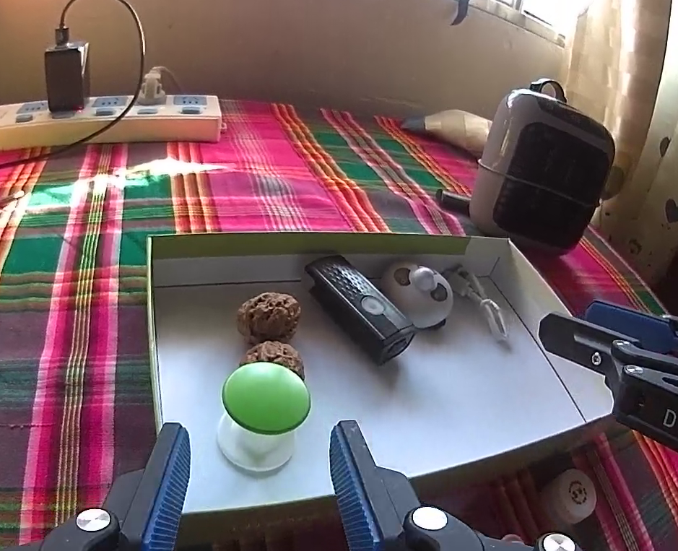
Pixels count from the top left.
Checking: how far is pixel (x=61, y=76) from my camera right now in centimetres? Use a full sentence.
Looking through the camera, pixel (x=61, y=76) is about 32.7cm away.
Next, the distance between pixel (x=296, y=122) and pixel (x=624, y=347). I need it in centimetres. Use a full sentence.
The segment joining pixel (x=296, y=122) and pixel (x=624, y=347) has a length of 43.2cm.
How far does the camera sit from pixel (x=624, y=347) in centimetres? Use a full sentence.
In this image, the depth of pixel (x=624, y=347) is roughly 14.9cm.
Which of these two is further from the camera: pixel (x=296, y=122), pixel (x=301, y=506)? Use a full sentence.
Of pixel (x=296, y=122) and pixel (x=301, y=506), the one with the larger depth is pixel (x=296, y=122).
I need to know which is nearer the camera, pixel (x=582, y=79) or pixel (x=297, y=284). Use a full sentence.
Between pixel (x=297, y=284) and pixel (x=582, y=79), the nearer to the camera turns out to be pixel (x=297, y=284).
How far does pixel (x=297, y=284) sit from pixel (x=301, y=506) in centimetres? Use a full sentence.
The real-world distance between pixel (x=301, y=506) and pixel (x=297, y=284) is approximately 14.7cm.
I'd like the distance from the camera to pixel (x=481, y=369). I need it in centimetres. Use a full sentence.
The z-distance from the camera to pixel (x=481, y=369) is 24.7cm.
